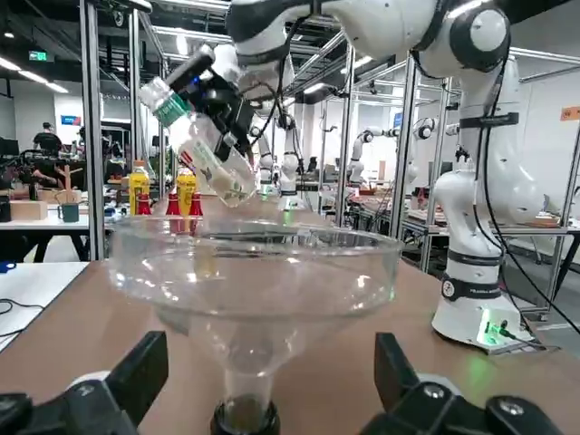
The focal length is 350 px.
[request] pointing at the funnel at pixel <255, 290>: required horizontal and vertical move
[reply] left by 2 millimeters and up by 36 millimeters
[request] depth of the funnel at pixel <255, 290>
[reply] 108 millimeters
